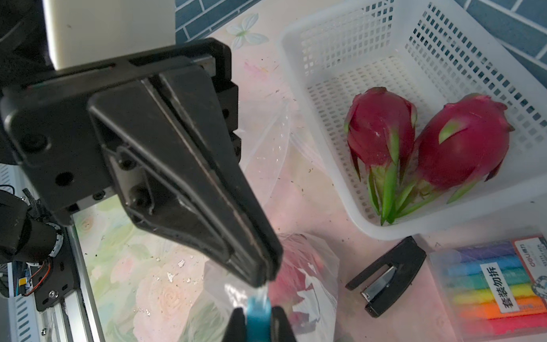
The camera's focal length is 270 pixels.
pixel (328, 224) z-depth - 41.3 centimetres
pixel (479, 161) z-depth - 34.3 centimetres
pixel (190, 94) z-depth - 9.2 centimetres
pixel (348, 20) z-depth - 45.7 centimetres
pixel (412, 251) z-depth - 36.2 centimetres
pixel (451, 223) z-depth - 30.0 centimetres
